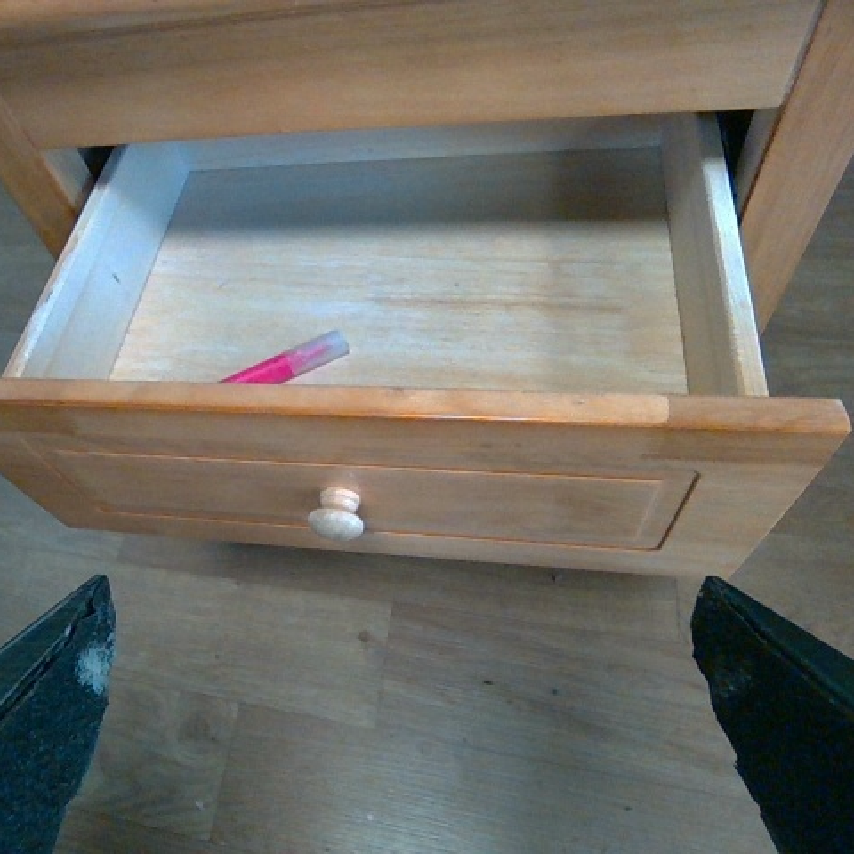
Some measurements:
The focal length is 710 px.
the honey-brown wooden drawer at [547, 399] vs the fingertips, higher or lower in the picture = higher
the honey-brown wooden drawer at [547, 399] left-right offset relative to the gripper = 6.8 centimetres to the right
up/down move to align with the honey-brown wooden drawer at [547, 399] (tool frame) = 4.6 centimetres down
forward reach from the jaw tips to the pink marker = 30.4 centimetres
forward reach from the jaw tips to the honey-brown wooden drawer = 15.0 centimetres
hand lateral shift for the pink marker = 1.3 centimetres to the left
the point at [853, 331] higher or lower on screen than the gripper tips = higher
